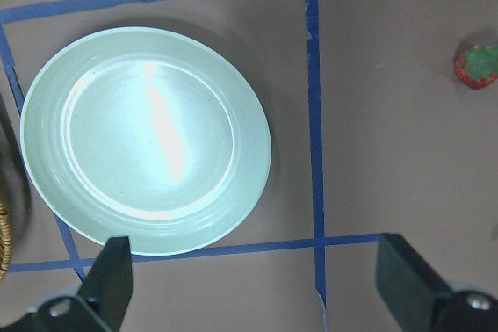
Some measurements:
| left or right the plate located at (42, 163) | Left. |
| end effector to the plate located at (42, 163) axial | 176 millimetres. |
